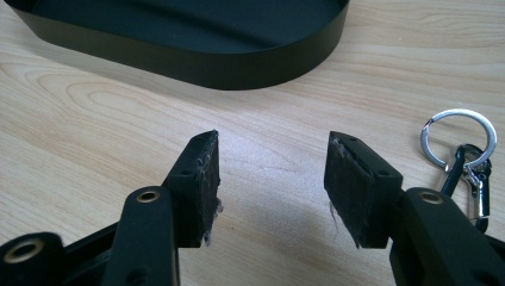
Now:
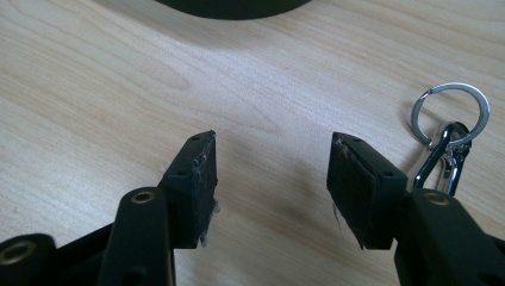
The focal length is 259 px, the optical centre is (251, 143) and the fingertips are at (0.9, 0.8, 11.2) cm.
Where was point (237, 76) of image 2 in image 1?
[258, 129]
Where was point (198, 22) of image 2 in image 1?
[224, 93]
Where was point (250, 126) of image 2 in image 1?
[270, 167]
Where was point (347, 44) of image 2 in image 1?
[349, 96]
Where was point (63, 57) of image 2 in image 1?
[121, 129]
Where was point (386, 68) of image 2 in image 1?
[388, 110]
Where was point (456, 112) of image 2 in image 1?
[467, 139]
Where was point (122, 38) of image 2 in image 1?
[166, 112]
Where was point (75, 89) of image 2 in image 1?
[128, 152]
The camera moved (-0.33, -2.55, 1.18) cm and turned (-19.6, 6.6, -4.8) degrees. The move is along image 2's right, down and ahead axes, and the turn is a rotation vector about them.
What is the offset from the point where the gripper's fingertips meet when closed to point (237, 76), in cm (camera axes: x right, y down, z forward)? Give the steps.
Same point in image 1: (258, 129)
Lens distortion: small
Corrected for the turn = (258, 129) rotated by (19.6, -6.6, 4.8) degrees = (232, 34)
Parallax in y = 34 - 76 = -42 px
Pixels from centre = 34 - 143 = -109 px
Depth = (focal length * move down - pixels from centre * move ahead) / parallax = (259 * (-2.55) - (-109) * 1.18) / (-42) = (-660.45 - (-128.62)) / (-42) = -531.83 / (-42) = 12.7 cm
Right of the camera = (x - centre x) * depth / focal length = (237 - 251) * 12.7 / 259 = -0.7 cm
Down from the camera = (y - centre y) * depth / focal length = (76 - 143) * 12.7 / 259 = -3.3 cm
Offset = (right, down, depth) - fingertips = (-0.7, -3.3, 12.7) - (0.9, 0.8, 11.2) = (-1.6, -4.1, 1.5) cm
Would closing now pinch that exact spot? no
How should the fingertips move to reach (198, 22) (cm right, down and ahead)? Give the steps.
Same point in image 1: (224, 93)
Lens distortion: small
Corrected for the turn = (224, 93) rotated by (19.6, -6.6, 4.8) degrees = (196, -16)
Parallax in y = -16 - 22 = -38 px
Pixels from centre = -16 - 143 = -159 px
Depth = (focal length * move down - pixels from centre * move ahead) / parallax = (259 * (-2.55) - (-159) * 1.18) / (-38) = (-660.45 - (-187.62)) / (-38) = -472.83 / (-38) = 12.4 cm
Right of the camera = (x - centre x) * depth / focal length = (198 - 251) * 12.4 / 259 = -2.5 cm
Down from the camera = (y - centre y) * depth / focal length = (22 - 143) * 12.4 / 259 = -5.8 cm
Offset = (right, down, depth) - fingertips = (-2.5, -5.8, 12.4) - (0.9, 0.8, 11.2) = (-3.4, -6.6, 1.2) cm
Would closing now pinch that exact spot? no
